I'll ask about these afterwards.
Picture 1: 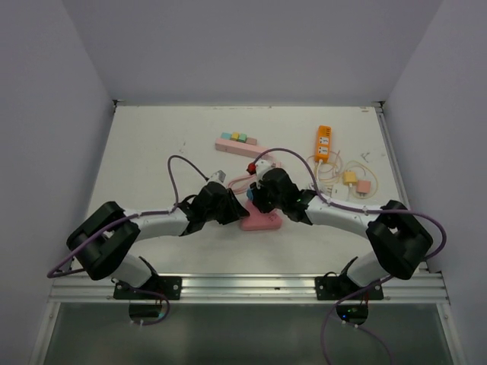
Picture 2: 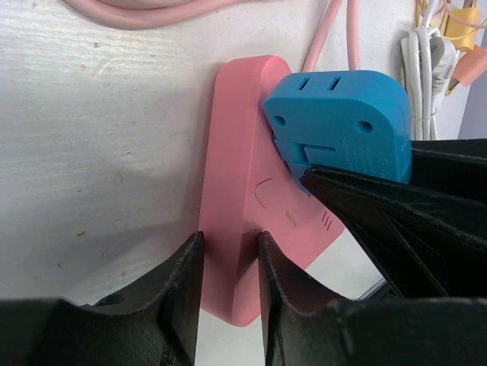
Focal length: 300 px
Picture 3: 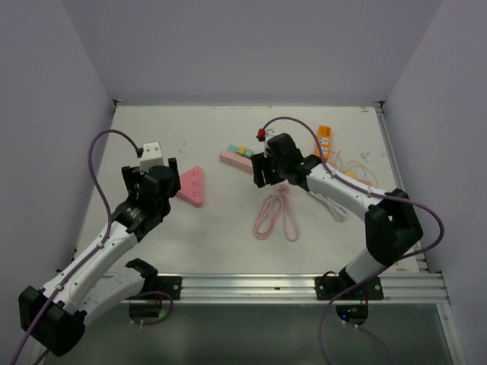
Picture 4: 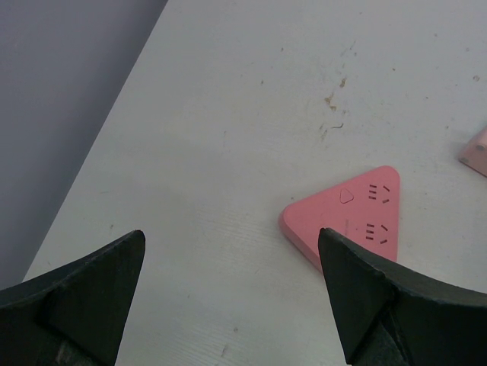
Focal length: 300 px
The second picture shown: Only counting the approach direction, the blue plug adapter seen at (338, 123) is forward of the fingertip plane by 0.7 centimetres.
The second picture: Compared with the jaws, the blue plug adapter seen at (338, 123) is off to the right.
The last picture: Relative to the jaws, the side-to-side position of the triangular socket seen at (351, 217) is 11.0 centimetres right.
